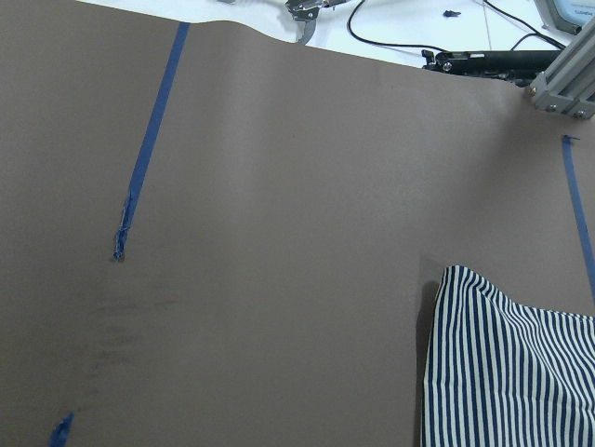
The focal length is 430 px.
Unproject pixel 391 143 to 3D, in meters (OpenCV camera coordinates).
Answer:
(0.088, -0.077, 0.407)

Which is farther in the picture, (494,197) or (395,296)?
(494,197)

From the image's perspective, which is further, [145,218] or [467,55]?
[467,55]

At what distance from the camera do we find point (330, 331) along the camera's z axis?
0.322m

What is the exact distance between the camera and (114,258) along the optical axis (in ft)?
1.049

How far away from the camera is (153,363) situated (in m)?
0.294

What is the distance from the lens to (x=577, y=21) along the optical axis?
27.17 inches

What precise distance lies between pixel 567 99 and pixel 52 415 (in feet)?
1.704

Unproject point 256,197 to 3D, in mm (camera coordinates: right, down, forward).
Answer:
(-35, -23, 360)

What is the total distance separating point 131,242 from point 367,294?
0.609ft

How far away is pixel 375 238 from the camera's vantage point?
1.186 ft

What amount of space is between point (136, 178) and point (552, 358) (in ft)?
1.181

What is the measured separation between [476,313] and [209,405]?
0.693 feet

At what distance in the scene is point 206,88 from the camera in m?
0.401

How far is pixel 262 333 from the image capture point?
1.028 feet

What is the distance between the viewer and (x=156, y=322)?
30.5cm

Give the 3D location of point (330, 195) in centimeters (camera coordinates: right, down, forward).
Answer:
(2.8, -2.7, 37.2)

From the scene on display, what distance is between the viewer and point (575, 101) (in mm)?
440

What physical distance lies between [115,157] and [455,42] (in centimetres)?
53.1

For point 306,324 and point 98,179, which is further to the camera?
point 98,179

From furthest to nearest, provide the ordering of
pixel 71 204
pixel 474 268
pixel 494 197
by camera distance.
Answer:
1. pixel 494 197
2. pixel 474 268
3. pixel 71 204

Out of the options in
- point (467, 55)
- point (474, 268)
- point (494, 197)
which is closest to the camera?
point (474, 268)

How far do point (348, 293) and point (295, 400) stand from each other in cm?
8.8
